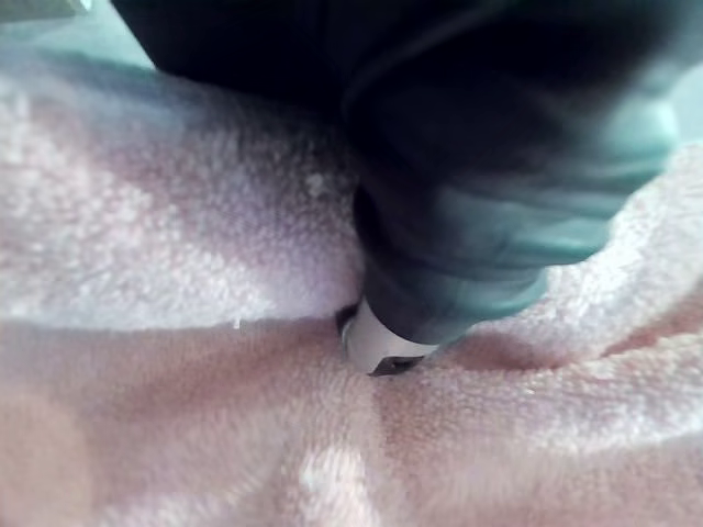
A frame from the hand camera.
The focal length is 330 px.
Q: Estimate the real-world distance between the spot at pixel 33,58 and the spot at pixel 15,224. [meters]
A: 0.043 meters
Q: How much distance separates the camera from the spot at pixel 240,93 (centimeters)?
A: 8.4 centimeters
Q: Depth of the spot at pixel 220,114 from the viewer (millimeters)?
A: 87 millimeters
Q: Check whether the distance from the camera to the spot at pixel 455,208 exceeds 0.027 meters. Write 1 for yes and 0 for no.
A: 1
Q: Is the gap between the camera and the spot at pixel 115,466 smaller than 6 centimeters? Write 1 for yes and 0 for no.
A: 0
